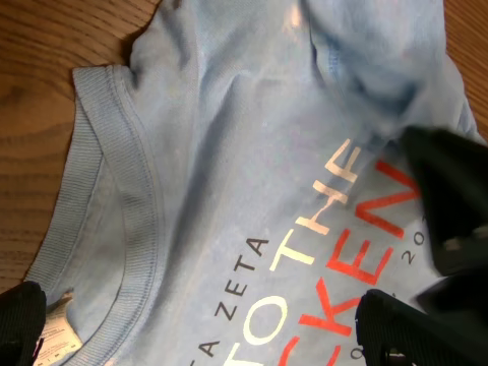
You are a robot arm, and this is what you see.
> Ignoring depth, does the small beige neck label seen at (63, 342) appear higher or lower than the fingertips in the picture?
lower
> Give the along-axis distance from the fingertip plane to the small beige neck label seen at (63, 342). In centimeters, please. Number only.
5.0
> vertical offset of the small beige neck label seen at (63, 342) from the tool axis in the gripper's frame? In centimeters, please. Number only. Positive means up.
-8.1
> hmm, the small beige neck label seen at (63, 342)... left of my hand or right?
left
